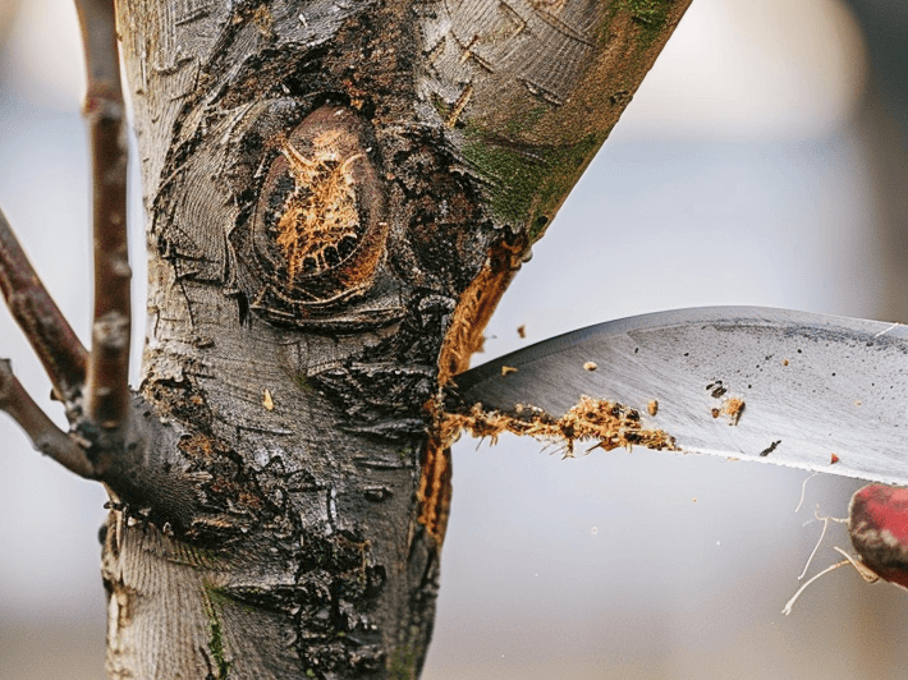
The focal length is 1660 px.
<question>Camera distance of the cut branch stub? No need to be exact. Answer in a sentence.</question>
<answer>The camera depth at the cut branch stub is 38 centimetres.</answer>
<question>The metal blade surface is how far from the camera? No need to be exact. Answer in a sentence.</question>
<answer>In camera coordinates, the metal blade surface has a depth of 44 centimetres.</answer>
<question>please estimate depth for the surface at (562,138)
No need to be exact. Answer in a sentence.</question>
<answer>Relative to the camera, the surface at (562,138) sits at a depth of 40 centimetres.</answer>
<question>Give the depth of the surface at (391,297) relative to the camera. No need to be exact. Answer in a sentence.</question>
<answer>In this image, the depth of the surface at (391,297) is roughly 39 centimetres.</answer>
<question>What is the depth value of the surface at (331,671)? No need to be exact. Answer in a sentence.</question>
<answer>The surface at (331,671) has a depth from the camera of 40 centimetres.</answer>
<question>Estimate the camera's range to the surface at (609,53). No need to be exact. Answer in a sentence.</question>
<answer>Judging by eye, the surface at (609,53) is 38 centimetres from the camera.</answer>
<question>Work out how far the metal blade surface near (752,386) is from the surface at (391,297). No need to be exact. Answer in a sentence.</question>
<answer>The Euclidean distance from the metal blade surface near (752,386) to the surface at (391,297) measures 10 centimetres.</answer>
